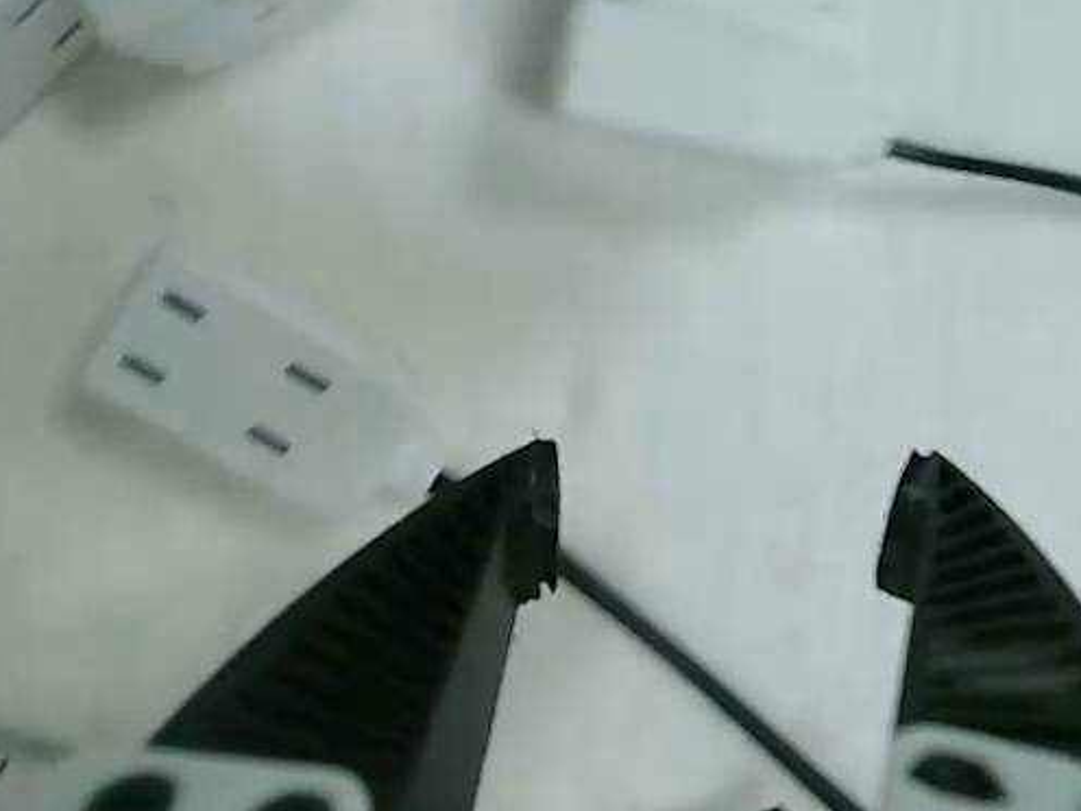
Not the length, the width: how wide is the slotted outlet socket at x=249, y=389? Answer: around 32 mm
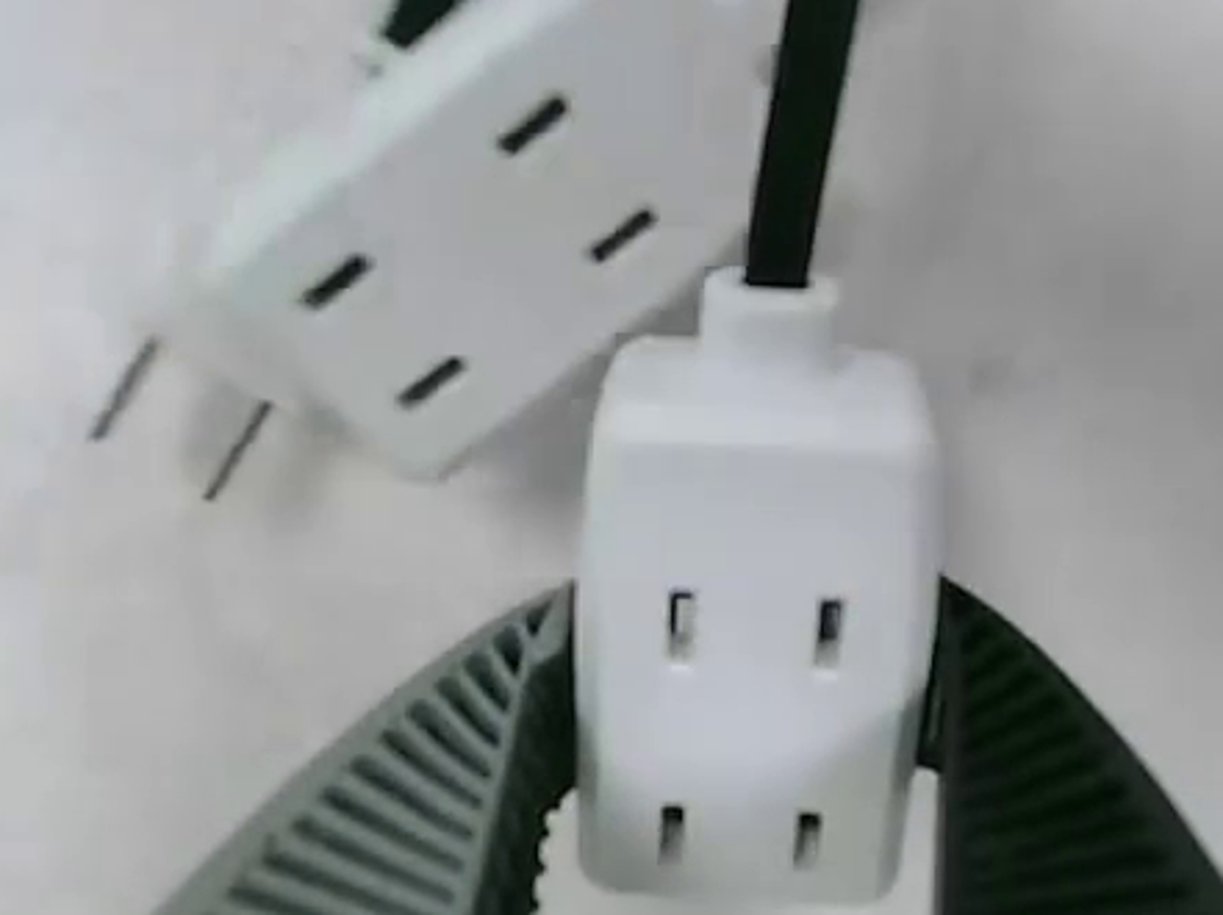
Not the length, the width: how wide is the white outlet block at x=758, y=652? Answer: around 31 mm
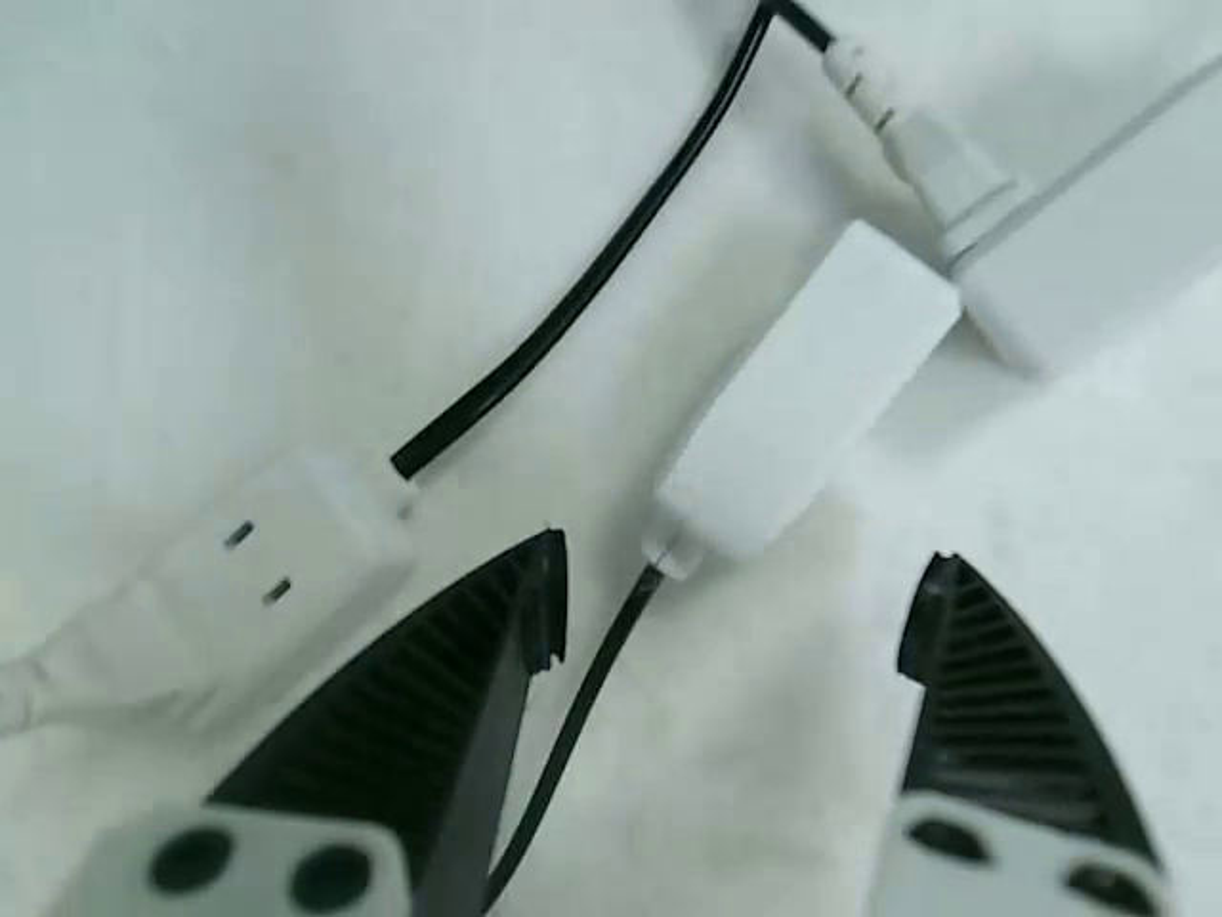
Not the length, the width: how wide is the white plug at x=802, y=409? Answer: around 20 mm
